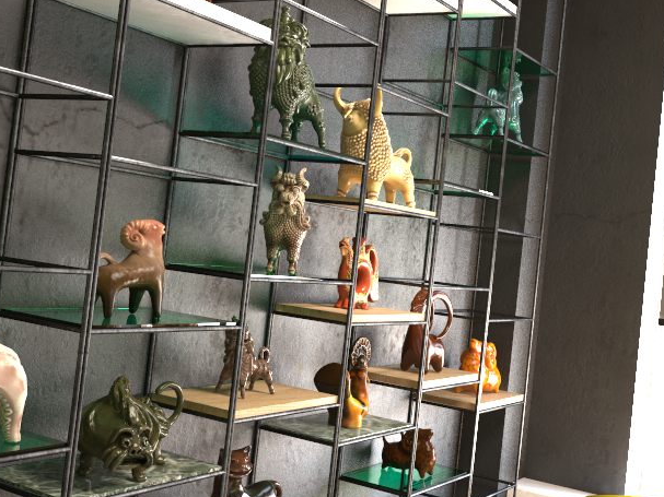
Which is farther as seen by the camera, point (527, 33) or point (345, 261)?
point (527, 33)

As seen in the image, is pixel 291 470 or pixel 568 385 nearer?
pixel 291 470

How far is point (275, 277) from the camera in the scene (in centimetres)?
238

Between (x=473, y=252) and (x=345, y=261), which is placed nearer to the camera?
(x=345, y=261)

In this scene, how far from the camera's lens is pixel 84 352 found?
6.07 ft

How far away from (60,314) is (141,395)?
460 mm

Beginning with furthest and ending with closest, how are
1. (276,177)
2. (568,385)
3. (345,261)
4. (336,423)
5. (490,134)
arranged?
(568,385), (490,134), (345,261), (336,423), (276,177)

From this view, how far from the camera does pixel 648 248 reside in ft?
13.3

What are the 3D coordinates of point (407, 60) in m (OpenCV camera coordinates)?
(0.27, -0.67, 3.41)

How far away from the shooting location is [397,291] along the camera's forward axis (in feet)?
11.5

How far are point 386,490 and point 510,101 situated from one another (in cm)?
146

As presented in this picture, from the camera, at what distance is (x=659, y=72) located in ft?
13.4

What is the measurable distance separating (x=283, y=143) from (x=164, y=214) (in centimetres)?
35

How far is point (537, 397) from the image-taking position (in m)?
4.28

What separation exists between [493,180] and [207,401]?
2.11 metres

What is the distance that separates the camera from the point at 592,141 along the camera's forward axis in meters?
4.21

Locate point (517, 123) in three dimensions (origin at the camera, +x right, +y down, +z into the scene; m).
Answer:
(0.75, -0.50, 3.87)

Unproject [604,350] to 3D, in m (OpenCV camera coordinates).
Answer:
(1.15, 0.43, 4.14)

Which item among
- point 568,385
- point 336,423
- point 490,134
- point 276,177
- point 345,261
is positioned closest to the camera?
point 276,177

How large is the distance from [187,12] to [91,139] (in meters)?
0.38

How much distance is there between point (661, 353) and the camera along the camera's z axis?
4291 mm

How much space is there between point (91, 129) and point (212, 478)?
1.06 metres

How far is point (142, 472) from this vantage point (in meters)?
2.06
